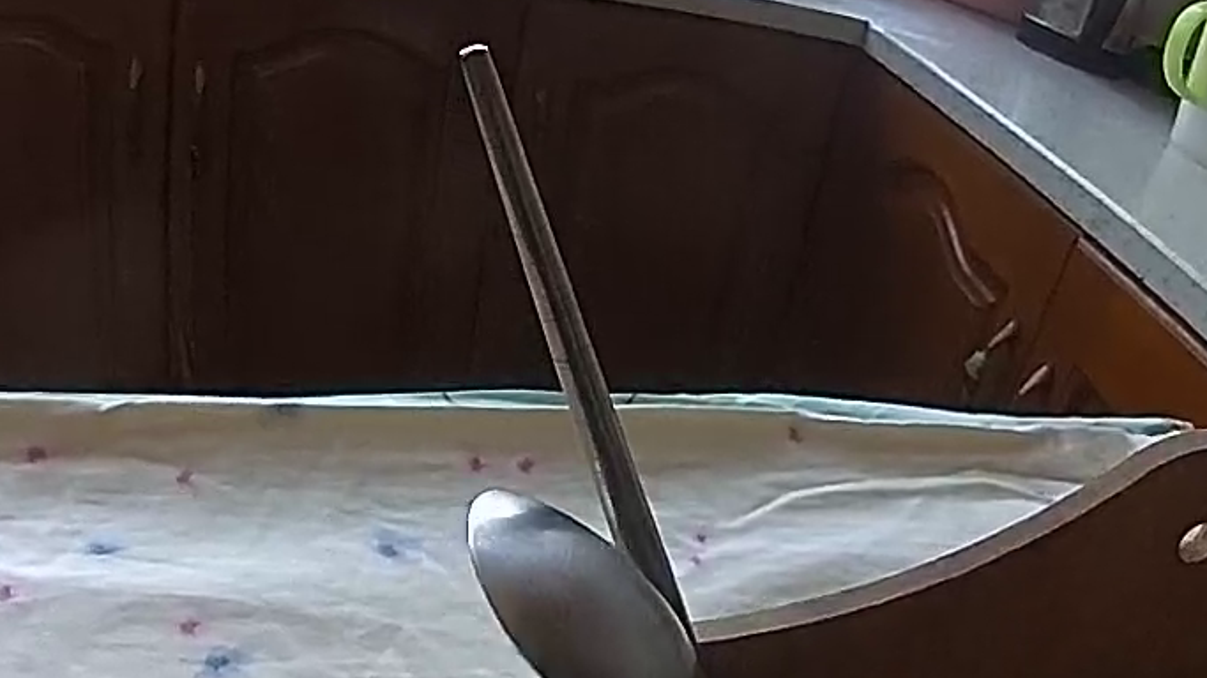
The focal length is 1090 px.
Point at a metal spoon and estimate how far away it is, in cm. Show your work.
Location: (569, 601)
Endpoints: (537, 674), (638, 572)
Size in the image = √((638 - 537)² + (674 - 572)²) = 144 px
Actual size ≈ 1.3 cm
Depth = focal length × actual size / size in the image = 1090 × 1.3 / 144 = 9.8 cm
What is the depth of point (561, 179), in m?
1.138
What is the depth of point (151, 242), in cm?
106.0
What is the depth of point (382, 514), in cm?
36.1
